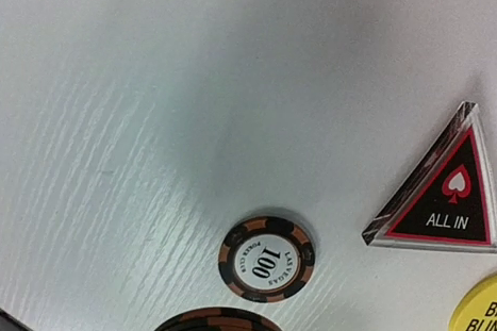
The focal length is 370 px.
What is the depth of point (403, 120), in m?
0.127
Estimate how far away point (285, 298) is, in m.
0.150
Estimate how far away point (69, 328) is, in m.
0.171
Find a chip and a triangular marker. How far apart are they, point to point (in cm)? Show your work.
Chip: pixel (266, 257), depth ~ 14.6 cm
Triangular marker: pixel (442, 210), depth ~ 12.9 cm
Gap across the image ~ 7.3 cm
Depth gap = 14.6 - 12.9 = 1.7 cm
Distance = sqrt(gap across the image**2 + depth gap**2) = sqrt(7.3**2 + 1.7**2) = 7.5 cm
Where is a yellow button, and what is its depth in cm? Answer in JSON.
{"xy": [489, 313], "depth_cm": 14.2}
